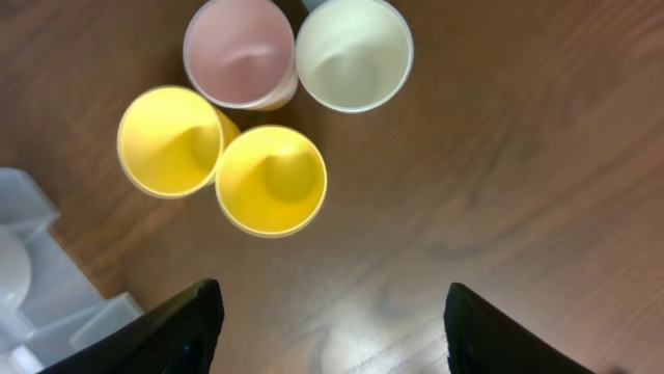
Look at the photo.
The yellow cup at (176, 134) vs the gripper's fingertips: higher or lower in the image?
Higher.
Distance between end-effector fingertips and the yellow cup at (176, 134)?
250 mm.
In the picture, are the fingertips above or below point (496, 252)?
Below.
